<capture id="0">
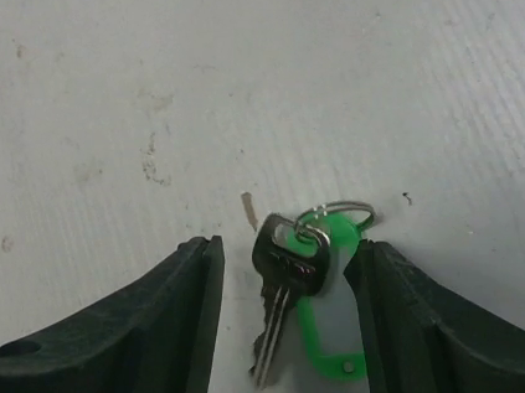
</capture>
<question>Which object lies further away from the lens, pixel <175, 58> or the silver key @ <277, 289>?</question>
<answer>Pixel <175, 58></answer>
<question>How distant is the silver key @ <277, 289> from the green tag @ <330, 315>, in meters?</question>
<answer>0.018 metres</answer>
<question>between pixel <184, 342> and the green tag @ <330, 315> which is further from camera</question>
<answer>The green tag @ <330, 315></answer>
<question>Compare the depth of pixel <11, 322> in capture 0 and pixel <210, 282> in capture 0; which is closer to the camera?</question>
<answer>Pixel <210, 282> in capture 0</answer>
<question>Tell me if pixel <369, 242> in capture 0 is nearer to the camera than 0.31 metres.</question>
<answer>Yes</answer>
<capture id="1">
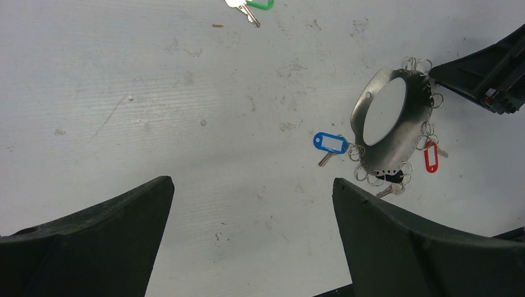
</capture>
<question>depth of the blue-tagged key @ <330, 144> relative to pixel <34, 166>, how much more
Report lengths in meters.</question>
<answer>0.101 metres</answer>
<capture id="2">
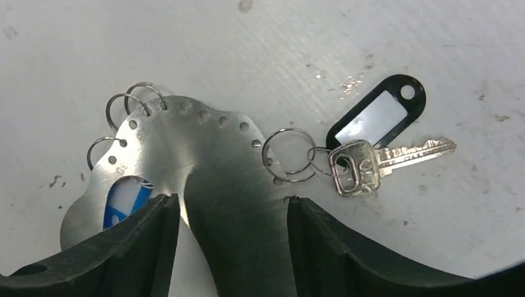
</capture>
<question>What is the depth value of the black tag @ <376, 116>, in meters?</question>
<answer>0.162 metres</answer>
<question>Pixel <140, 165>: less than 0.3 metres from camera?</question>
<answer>Yes</answer>
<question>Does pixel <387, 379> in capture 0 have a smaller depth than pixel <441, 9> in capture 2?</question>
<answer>Yes</answer>
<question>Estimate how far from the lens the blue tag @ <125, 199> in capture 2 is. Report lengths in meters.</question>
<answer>0.170 metres</answer>
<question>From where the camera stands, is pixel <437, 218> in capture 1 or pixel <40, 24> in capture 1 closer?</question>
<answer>Pixel <40, 24> in capture 1</answer>
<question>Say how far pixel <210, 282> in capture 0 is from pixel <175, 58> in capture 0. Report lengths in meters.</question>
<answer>0.083 metres</answer>
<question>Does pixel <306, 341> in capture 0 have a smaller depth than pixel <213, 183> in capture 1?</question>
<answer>Yes</answer>
